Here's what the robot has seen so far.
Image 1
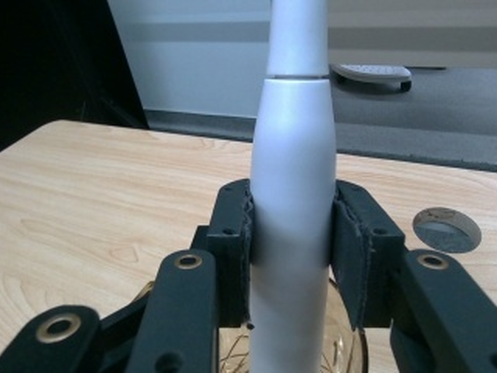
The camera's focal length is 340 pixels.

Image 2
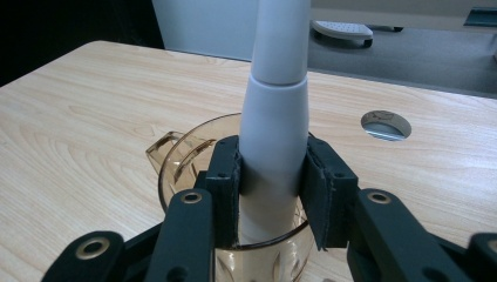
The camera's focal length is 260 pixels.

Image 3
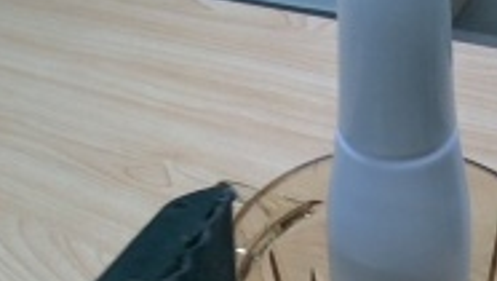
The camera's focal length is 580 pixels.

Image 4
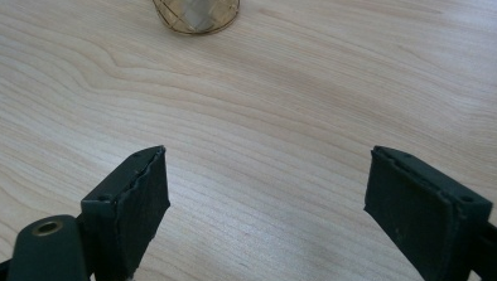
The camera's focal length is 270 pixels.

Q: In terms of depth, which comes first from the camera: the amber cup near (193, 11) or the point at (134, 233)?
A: the point at (134, 233)
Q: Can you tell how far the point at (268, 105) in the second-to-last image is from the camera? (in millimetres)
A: about 350 millimeters
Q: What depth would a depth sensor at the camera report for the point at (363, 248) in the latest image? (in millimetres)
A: about 138 millimeters
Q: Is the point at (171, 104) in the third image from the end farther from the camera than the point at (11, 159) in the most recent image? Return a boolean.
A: true
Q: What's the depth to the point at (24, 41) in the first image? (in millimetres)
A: about 1156 millimeters
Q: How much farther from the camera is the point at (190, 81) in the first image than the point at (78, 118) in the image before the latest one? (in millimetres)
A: 1101 millimeters
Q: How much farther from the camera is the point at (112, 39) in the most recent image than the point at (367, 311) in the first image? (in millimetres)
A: 147 millimeters
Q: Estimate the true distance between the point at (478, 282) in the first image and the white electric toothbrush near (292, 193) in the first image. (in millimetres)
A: about 212 millimeters
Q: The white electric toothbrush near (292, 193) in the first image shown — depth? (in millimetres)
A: about 87 millimeters
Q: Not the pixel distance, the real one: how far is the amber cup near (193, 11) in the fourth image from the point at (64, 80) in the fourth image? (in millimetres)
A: about 109 millimeters
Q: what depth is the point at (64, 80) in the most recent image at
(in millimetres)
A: about 200 millimeters
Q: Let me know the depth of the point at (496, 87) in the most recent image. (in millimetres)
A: about 191 millimeters
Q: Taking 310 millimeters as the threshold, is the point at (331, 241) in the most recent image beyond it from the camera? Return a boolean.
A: false
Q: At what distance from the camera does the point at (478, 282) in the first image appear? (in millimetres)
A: about 225 millimeters
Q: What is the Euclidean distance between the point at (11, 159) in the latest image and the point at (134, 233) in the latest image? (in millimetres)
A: about 153 millimeters
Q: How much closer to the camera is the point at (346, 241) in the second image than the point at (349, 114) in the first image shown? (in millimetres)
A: 1420 millimeters
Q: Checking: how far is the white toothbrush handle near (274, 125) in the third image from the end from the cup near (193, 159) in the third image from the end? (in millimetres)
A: about 61 millimeters
